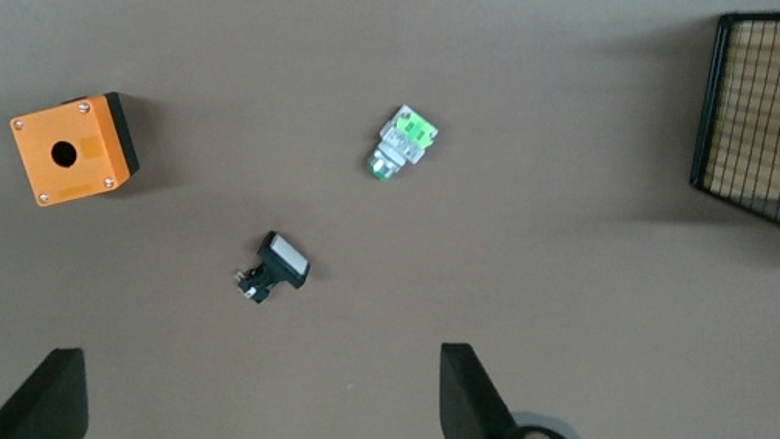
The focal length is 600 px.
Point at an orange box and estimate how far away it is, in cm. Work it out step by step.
Position in the image: (76, 148)
Opposite edges: (23, 164), (130, 135)
Size in the image = sqrt((130 - 23)^2 + (164 - 135)^2) = 111 px
Actual size: about 9.0 cm
Distance from the camera = focal length * actual size / size in the image = 600 * 9.0 / 111 = 48.6 cm
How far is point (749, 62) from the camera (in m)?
0.503
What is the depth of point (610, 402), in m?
0.589
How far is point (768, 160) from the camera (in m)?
0.483
